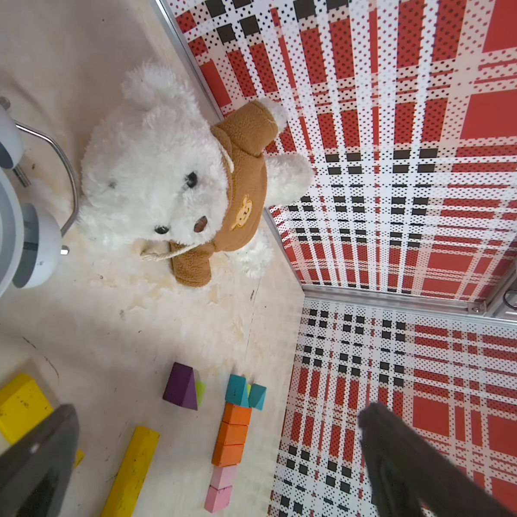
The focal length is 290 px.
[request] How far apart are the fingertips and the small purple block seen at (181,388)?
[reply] About 270 millimetres
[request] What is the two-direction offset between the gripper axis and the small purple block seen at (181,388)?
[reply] Left by 44 millimetres, down by 199 millimetres
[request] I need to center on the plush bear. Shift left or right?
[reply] Left
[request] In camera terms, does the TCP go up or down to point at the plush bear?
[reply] Up
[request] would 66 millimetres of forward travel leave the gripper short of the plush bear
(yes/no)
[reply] Yes
